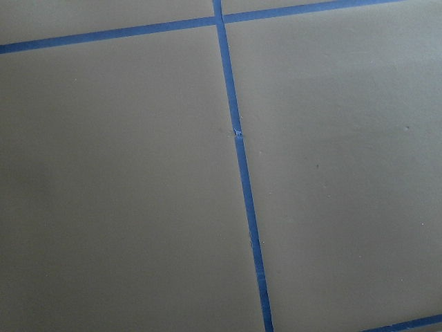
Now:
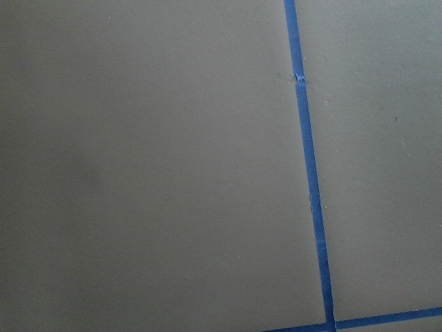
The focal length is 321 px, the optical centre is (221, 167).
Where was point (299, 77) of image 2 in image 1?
[237, 132]
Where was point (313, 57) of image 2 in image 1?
[248, 116]
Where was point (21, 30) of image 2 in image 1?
out of view
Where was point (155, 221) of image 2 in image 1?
[110, 259]
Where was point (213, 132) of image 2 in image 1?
[165, 177]
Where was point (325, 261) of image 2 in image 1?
[265, 292]
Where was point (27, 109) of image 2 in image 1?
out of view
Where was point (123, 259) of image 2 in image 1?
[78, 296]
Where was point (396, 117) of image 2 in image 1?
[317, 165]
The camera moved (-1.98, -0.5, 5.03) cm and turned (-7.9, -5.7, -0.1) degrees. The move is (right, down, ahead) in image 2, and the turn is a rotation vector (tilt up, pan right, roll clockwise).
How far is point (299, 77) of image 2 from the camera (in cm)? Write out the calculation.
In image 1: (237, 132)
Lens distortion: small
Without the rotation = (237, 132) rotated by (7.9, 5.7, 0.1) degrees = (270, 86)
Disparity in x = 270 - 299 = -29 px
Pixels from centre = 270 - 221 = 49 px
Depth = (focal length * move right - pixels from centre * move ahead) / disparity = (321 * (-1.98) - 49 * 5.03) / (-29) = (-635.58 - 246.47) / (-29) = -882.05 / (-29) = 30.4 cm
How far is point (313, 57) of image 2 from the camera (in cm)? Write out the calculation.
In image 1: (248, 116)
Lens distortion: small
Without the rotation = (248, 116) rotated by (7.9, 5.7, 0.1) degrees = (282, 68)
Disparity in x = 282 - 313 = -31 px
Pixels from centre = 282 - 221 = 61 px
Depth = (focal length * move right - pixels from centre * move ahead) / disparity = (321 * (-1.98) - 61 * 5.03) / (-31) = (-635.58 - 306.83) / (-31) = -942.41 / (-31) = 30.4 cm
